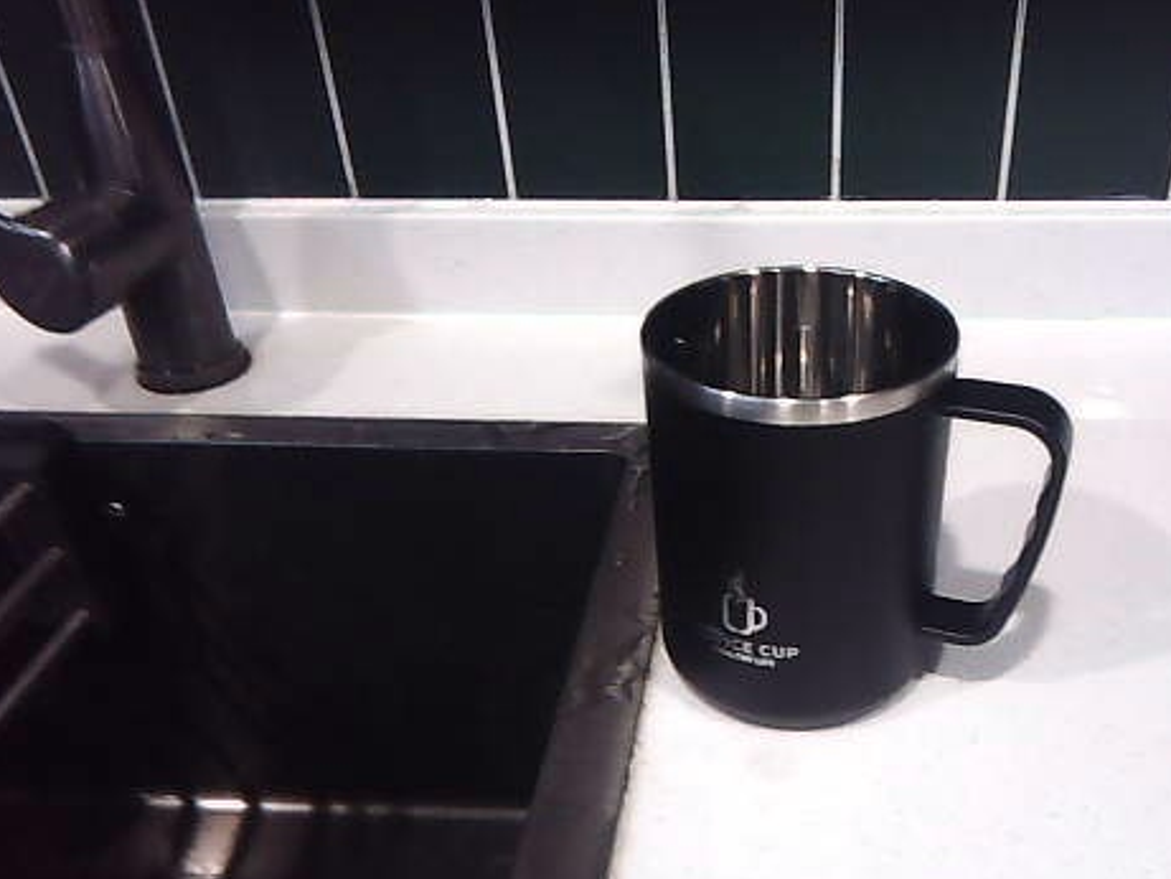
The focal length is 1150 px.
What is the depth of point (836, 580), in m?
0.304
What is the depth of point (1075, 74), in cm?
50.5
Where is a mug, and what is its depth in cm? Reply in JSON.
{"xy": [737, 346], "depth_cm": 34.2}
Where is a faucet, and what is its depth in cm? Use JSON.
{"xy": [118, 242], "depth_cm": 45.5}
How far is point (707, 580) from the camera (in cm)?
31.4
